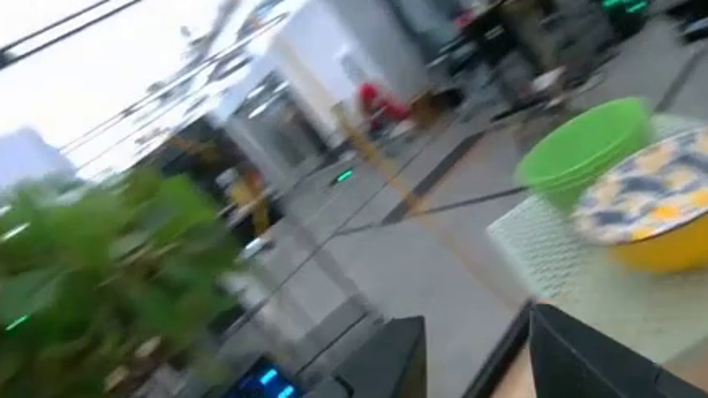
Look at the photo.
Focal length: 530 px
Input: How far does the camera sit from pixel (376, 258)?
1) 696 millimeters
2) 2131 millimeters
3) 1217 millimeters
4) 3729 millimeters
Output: 4) 3729 millimeters
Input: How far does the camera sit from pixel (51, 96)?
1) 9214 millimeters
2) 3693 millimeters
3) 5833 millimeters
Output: 2) 3693 millimeters
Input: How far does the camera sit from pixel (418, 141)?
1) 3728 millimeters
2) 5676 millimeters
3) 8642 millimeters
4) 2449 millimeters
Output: 2) 5676 millimeters
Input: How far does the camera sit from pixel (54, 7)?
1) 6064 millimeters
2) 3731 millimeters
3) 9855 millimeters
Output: 2) 3731 millimeters
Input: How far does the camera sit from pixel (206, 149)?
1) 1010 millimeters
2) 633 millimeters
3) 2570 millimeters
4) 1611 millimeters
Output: 3) 2570 millimeters
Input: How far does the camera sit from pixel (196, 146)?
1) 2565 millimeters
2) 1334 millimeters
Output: 1) 2565 millimeters
